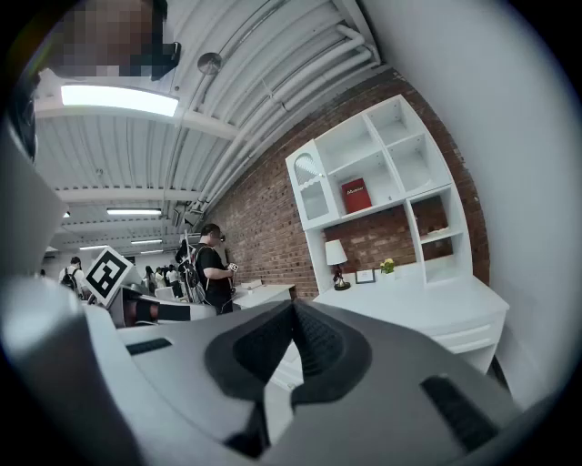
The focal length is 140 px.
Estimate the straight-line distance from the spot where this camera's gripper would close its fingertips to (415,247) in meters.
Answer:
1.044

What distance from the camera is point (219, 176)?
256.9cm

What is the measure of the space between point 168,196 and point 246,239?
228.8 cm

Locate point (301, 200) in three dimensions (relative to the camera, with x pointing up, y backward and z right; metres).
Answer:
(0.241, -1.081, 0.063)

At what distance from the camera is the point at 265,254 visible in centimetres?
192.9

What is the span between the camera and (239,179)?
2.364 metres

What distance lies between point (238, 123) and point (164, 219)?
13.852 feet

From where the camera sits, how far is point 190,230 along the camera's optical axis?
3.875 meters

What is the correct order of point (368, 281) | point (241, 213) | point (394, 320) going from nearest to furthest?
point (394, 320), point (368, 281), point (241, 213)

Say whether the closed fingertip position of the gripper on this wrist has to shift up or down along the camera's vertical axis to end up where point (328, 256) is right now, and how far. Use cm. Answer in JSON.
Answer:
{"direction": "down", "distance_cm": 14.2}

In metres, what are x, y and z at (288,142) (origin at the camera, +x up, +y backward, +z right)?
(1.136, -1.598, -0.061)

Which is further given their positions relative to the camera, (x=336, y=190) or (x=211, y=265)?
(x=211, y=265)

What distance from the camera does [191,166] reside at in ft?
7.140

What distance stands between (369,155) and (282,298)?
59.96 inches

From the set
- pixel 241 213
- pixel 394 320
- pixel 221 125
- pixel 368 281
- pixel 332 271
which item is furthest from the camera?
pixel 241 213

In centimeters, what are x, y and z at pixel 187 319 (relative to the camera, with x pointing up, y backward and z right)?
(-11.2, -13.4, -13.5)

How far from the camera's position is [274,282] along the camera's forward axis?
1855 millimetres

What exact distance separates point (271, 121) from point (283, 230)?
1317 millimetres

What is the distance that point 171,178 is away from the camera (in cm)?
225.3

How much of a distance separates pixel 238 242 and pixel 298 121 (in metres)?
2.136

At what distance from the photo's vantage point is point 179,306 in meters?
0.134

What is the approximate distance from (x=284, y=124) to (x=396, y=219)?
1581mm

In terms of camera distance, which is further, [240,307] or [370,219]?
[240,307]

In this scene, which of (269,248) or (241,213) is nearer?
(269,248)

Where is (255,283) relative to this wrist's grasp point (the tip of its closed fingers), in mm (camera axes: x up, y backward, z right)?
(-715, -1816, -543)

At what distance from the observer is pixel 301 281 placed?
1.549m

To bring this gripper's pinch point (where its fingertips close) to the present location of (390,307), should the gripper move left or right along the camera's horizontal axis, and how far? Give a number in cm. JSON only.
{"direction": "right", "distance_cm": 47.8}
